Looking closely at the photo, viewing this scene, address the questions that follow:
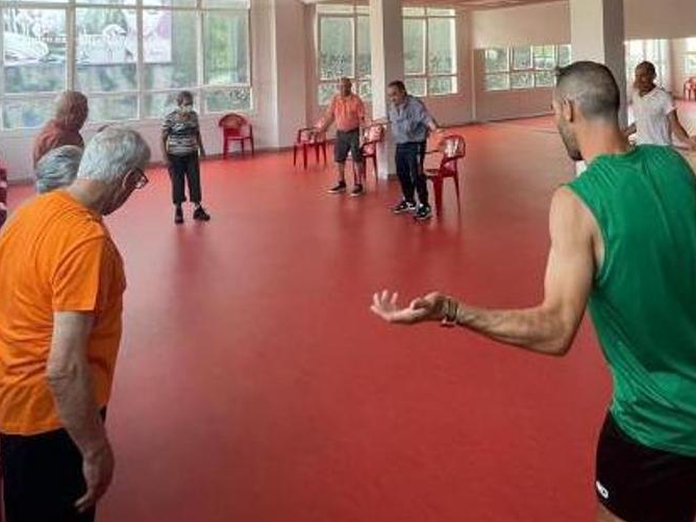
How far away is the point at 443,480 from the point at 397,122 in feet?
21.4

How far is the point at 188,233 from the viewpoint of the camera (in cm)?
873

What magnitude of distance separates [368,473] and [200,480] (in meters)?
0.63

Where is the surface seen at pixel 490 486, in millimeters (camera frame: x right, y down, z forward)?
(513, 814, 2939)

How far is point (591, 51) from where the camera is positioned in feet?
30.1

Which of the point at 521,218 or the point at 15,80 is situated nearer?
the point at 521,218

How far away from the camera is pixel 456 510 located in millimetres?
2789

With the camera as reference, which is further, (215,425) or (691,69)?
(691,69)

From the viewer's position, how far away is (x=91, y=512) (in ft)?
8.47

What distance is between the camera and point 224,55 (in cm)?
1676

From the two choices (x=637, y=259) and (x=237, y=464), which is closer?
(x=637, y=259)

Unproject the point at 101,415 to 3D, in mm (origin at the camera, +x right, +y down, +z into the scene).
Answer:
(-609, 387, 2169)

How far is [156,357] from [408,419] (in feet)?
5.83

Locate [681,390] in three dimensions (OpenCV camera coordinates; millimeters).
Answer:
(679, 264, 1612)

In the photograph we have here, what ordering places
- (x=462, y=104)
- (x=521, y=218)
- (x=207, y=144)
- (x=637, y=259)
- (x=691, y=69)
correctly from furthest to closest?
(x=691, y=69) → (x=462, y=104) → (x=207, y=144) → (x=521, y=218) → (x=637, y=259)

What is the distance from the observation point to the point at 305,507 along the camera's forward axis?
9.59ft

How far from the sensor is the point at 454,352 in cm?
454

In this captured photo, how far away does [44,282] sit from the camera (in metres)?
2.04

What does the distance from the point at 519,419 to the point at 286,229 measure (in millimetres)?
5404

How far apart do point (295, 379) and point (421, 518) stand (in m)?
1.62

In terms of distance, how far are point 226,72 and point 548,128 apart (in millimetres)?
7717

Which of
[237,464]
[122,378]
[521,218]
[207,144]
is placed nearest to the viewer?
[237,464]

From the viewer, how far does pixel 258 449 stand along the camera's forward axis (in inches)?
136
